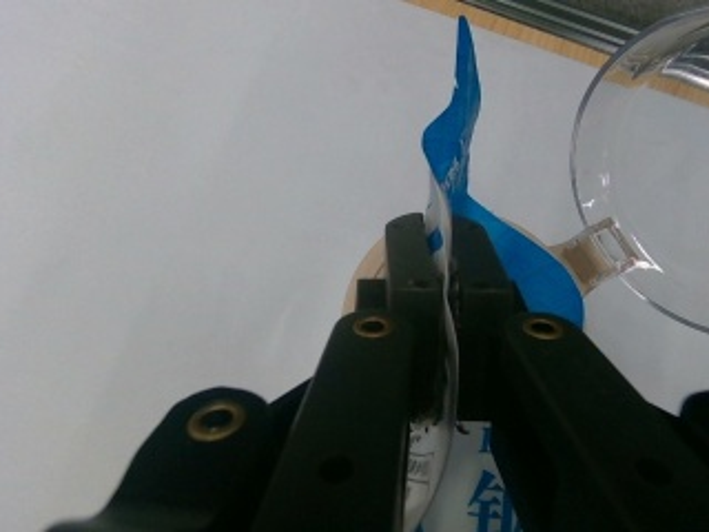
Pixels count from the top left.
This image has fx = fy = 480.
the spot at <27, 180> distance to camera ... 10.5 inches
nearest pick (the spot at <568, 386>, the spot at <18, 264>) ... The spot at <568, 386>
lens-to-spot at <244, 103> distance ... 11.0 inches
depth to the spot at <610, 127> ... 5.0 inches
